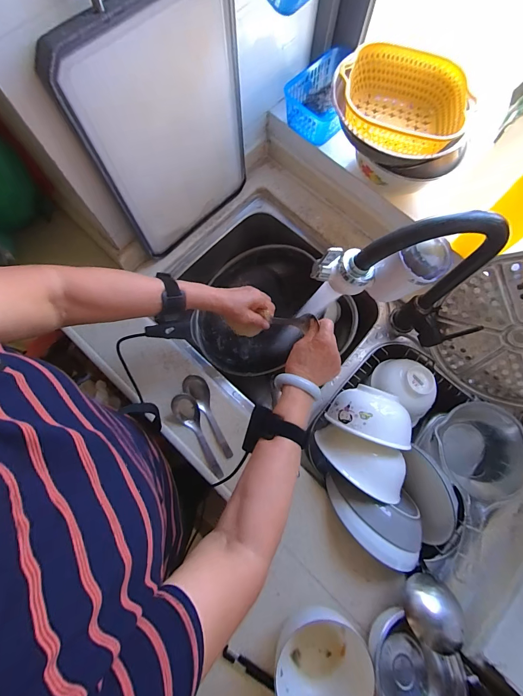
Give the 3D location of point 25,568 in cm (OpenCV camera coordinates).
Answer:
(-13.8, 12.9, 19.1)

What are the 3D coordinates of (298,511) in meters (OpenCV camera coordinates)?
(0.064, 0.284, 0.568)

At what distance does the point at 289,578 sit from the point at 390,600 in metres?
0.16

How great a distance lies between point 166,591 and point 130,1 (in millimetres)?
577

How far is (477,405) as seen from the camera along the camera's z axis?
587 millimetres

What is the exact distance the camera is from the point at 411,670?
1.576 ft

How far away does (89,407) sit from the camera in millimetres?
316

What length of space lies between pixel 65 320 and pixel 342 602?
60.0 centimetres

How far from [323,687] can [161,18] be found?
92.7 cm

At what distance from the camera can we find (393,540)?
507 mm

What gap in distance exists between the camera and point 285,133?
2.200 ft

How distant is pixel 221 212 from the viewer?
70.6cm

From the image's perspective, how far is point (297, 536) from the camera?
564mm

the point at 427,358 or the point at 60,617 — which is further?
the point at 427,358

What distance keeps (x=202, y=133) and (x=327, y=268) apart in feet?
1.06

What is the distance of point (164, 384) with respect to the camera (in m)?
0.61

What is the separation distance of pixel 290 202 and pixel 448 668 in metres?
0.83

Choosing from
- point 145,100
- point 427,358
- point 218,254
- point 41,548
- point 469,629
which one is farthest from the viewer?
point 218,254

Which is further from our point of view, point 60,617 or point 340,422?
point 340,422

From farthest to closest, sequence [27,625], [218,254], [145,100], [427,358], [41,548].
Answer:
[218,254], [427,358], [145,100], [41,548], [27,625]

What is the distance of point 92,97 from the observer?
1.212 feet

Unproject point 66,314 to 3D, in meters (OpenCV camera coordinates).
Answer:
(-0.247, -0.043, 0.407)

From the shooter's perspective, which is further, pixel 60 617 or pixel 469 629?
pixel 469 629
